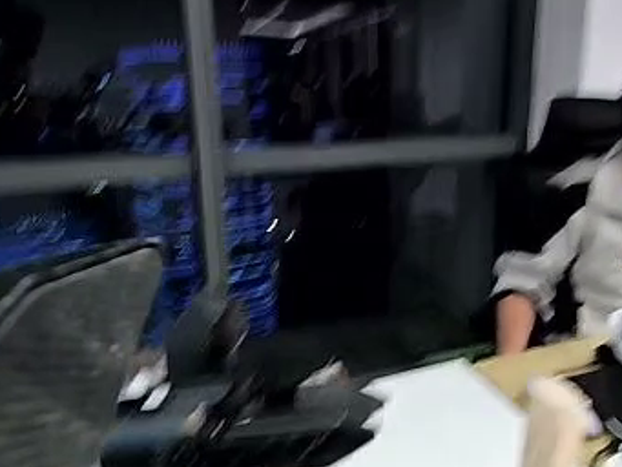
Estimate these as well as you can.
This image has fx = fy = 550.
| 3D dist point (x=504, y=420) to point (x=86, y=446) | 69.3cm |
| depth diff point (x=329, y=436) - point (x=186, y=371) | -3.9cm |
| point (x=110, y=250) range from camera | 8.9cm |
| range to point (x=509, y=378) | 78.4cm |
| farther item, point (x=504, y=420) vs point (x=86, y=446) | point (x=504, y=420) |
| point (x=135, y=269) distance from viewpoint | 9.4cm |
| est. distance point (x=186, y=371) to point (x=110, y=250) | 21.4cm |
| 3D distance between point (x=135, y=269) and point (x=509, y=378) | 78.8cm |
